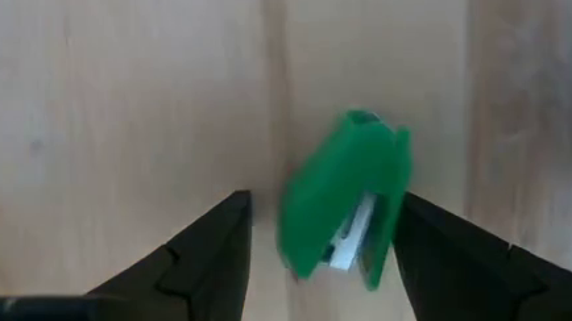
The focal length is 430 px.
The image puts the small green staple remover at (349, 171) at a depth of 9 cm.
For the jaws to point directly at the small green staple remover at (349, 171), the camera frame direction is up.
